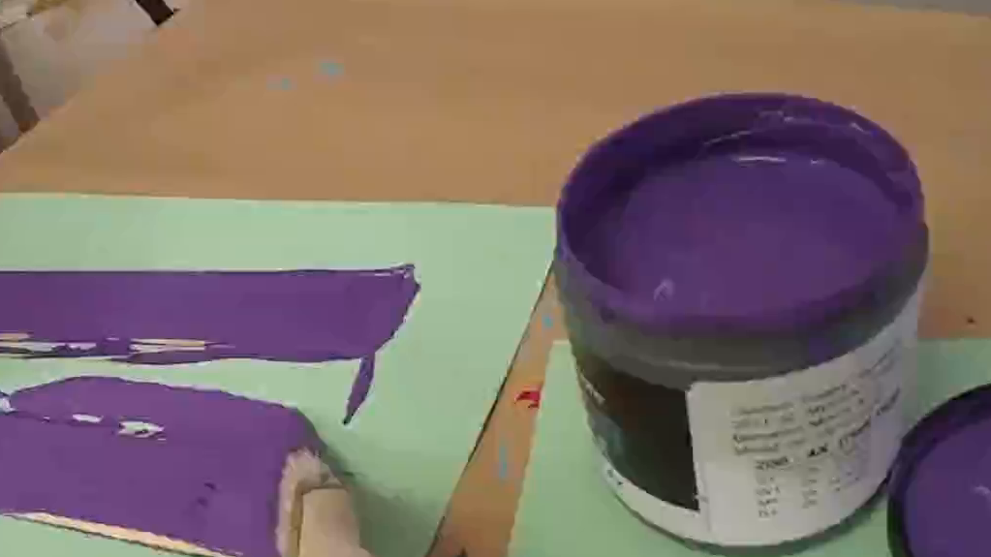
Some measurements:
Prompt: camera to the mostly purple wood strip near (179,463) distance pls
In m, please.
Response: 0.282 m

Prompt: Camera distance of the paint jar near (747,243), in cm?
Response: 18.6 cm

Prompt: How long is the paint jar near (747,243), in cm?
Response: 9.9 cm

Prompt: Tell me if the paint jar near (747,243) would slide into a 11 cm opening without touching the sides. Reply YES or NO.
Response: YES

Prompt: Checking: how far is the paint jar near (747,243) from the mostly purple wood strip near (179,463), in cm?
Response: 17.3 cm

